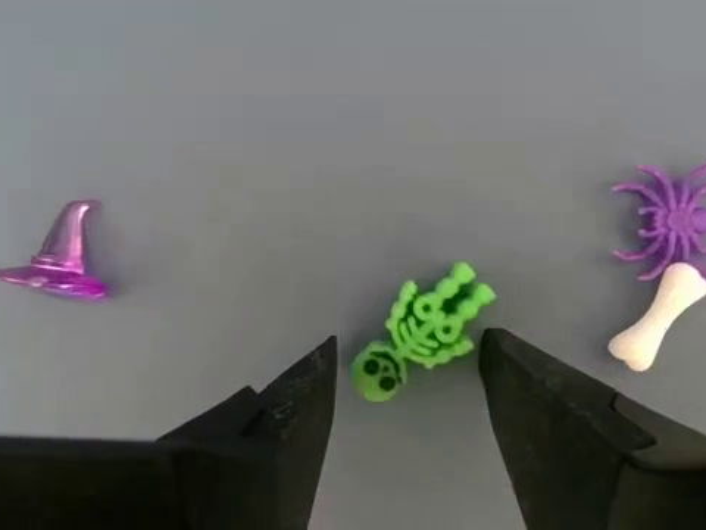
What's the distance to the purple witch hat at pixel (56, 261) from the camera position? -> Around 11.1cm.
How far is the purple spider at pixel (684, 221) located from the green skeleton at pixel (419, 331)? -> Around 6.2cm.
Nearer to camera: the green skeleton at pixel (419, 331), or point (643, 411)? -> Point (643, 411).
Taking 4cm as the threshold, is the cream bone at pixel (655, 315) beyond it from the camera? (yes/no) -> Yes.
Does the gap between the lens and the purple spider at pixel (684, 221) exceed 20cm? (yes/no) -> No.
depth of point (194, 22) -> Around 11.0cm.
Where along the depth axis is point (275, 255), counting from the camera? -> Around 11.0cm.
